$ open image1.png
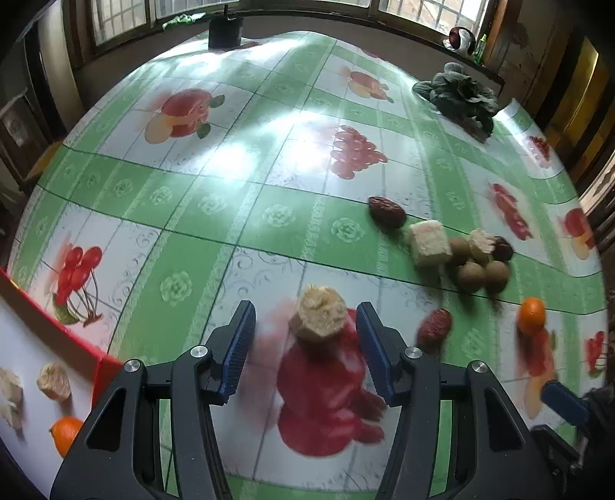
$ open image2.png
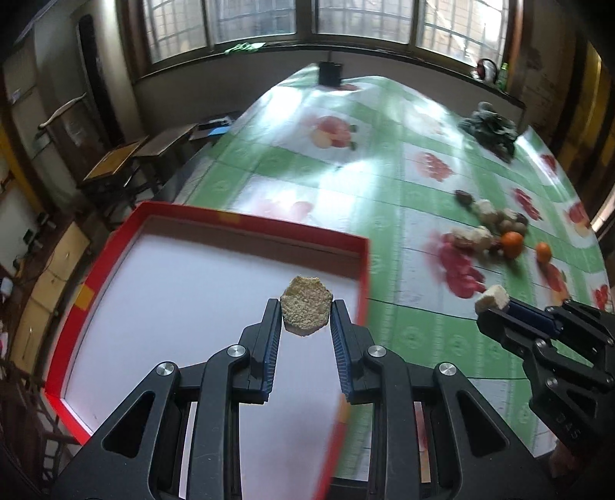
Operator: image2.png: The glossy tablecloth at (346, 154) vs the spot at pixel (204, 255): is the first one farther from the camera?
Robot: Yep
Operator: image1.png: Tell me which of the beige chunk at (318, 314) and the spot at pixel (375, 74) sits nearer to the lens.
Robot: The beige chunk at (318, 314)
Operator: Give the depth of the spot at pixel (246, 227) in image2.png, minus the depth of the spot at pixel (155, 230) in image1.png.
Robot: 7.9 centimetres
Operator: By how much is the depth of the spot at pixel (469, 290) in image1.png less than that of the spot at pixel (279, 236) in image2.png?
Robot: 8.9 centimetres
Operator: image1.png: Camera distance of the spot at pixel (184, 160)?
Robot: 18.8 centimetres
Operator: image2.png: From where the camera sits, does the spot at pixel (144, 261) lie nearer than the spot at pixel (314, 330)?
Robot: Nope
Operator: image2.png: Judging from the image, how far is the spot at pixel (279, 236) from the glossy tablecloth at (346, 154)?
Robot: 19.8 centimetres
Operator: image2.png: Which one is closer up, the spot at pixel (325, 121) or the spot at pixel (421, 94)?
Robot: The spot at pixel (325, 121)
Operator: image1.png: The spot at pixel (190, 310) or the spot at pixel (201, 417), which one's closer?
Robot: The spot at pixel (201, 417)
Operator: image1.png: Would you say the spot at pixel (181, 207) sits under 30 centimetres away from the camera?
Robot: Yep
